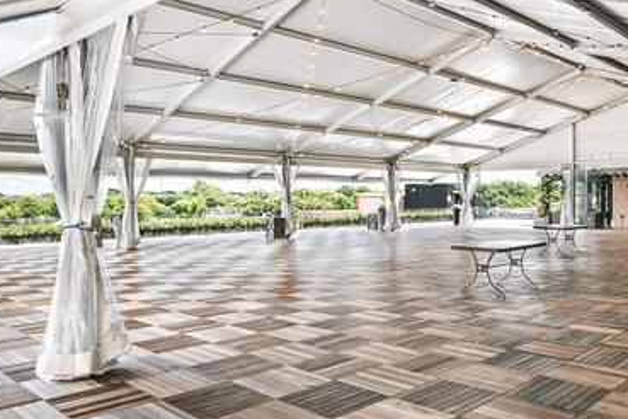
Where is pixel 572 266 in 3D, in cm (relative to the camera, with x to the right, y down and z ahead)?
(428, 94, 871)

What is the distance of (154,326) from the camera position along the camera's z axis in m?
5.28

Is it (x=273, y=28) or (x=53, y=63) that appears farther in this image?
(x=273, y=28)

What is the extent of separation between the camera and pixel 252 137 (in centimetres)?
1558

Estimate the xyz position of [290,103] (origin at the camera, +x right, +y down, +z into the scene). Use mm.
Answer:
(-512, -2585, 13511)

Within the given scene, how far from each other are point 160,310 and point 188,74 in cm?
624

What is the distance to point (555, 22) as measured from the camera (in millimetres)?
8498

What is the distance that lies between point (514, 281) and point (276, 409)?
5.06 m

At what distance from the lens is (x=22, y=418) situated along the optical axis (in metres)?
3.16

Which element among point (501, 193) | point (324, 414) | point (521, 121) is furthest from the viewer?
point (501, 193)

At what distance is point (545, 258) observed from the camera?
9971mm

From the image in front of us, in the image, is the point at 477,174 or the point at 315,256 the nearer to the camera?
the point at 315,256

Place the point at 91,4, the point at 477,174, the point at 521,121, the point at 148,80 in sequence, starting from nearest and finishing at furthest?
the point at 91,4
the point at 148,80
the point at 521,121
the point at 477,174

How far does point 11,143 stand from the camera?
498 inches

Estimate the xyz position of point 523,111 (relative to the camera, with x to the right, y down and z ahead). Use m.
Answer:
(7.07, -3.29, 17.88)

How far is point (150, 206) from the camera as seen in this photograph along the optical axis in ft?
69.5

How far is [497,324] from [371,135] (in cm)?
1280

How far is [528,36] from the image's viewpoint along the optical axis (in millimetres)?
10411

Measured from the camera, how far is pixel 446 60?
40.6 ft

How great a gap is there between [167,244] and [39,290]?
7.85 metres

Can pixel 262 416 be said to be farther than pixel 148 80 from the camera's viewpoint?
No

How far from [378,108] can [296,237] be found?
16.2 ft

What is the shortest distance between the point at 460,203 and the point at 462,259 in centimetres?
1406
